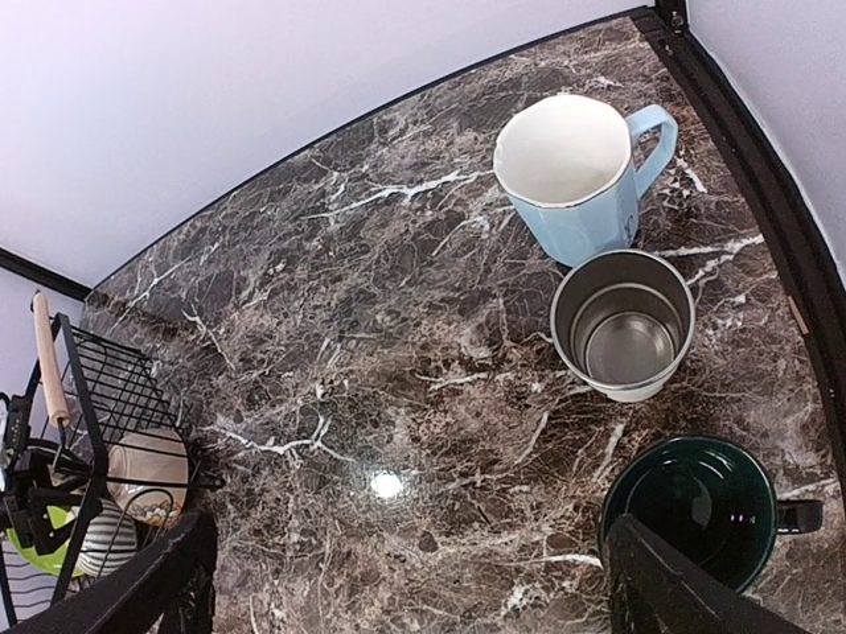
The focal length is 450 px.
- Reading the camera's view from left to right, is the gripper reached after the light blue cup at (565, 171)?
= no
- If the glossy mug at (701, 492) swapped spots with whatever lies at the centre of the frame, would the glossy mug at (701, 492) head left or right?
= left
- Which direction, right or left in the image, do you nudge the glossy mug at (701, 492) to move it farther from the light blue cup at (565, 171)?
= right
